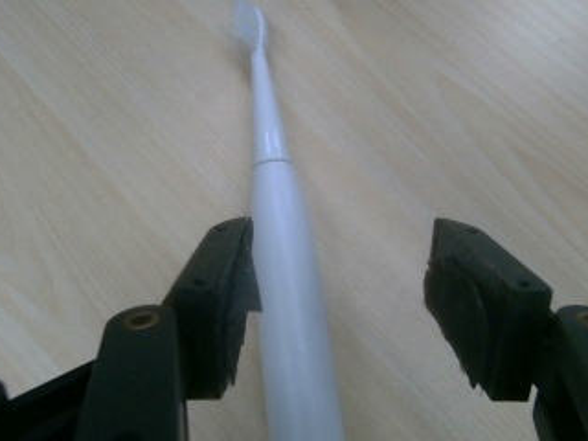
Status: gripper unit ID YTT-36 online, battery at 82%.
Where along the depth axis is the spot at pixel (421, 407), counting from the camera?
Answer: 6.0 inches
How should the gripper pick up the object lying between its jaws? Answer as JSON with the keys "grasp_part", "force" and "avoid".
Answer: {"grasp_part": "the thick handle, squeezed from both sides", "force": "gentle but firm", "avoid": "touching the bristles or bending the thin neck"}
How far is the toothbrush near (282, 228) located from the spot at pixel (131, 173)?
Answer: 3.0 inches
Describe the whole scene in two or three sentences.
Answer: A pale wood-grain surface fills the background. A white toothbrush lies on it, with its head pointing towards the top of the photo and its handle running out of the bottom edge. Two black gripper jaws are open on either side, with the left one right beside the handle.
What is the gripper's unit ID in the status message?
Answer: YTT-36
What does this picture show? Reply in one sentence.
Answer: A white toothbrush with a thick handle lies on a light wood-grain surface between the two black jaws of a gripper.
